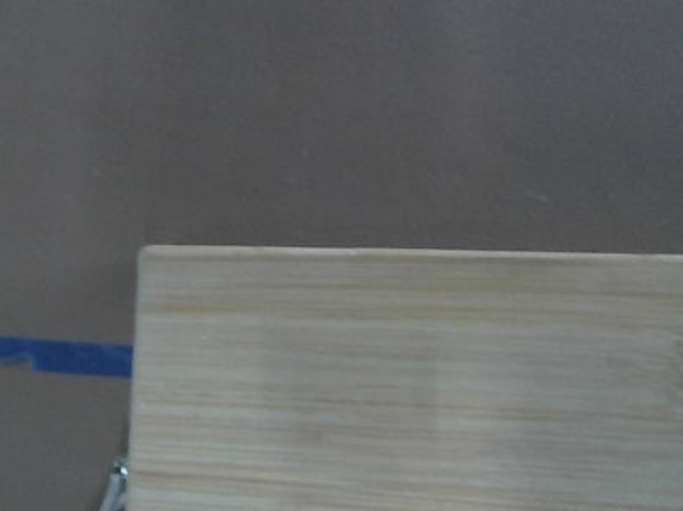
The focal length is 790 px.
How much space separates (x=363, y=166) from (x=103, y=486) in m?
0.14

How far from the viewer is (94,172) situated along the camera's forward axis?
26.6 centimetres

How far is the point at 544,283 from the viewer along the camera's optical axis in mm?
230

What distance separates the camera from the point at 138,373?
24.5 centimetres

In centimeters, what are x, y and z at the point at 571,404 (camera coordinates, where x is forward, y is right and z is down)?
(22.8, 6.5, 4.2)

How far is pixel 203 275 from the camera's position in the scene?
244mm

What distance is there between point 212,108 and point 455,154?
8.2 cm

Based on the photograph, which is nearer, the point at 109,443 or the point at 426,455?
the point at 426,455

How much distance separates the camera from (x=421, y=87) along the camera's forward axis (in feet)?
0.81

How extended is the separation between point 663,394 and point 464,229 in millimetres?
73

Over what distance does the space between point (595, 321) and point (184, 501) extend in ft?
0.43

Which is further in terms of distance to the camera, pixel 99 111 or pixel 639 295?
pixel 99 111

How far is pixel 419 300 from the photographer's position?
23.5 cm

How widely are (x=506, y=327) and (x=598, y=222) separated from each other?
1.75 inches

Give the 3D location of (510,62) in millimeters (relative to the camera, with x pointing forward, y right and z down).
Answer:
(244, 53, -60)

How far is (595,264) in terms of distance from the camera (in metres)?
0.23

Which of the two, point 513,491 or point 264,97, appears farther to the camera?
point 264,97

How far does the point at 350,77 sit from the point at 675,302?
11.8 cm

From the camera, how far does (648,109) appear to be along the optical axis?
0.783 ft

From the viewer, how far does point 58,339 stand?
0.27 metres

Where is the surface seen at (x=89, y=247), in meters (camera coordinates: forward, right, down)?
(0.265, -0.085, -0.003)
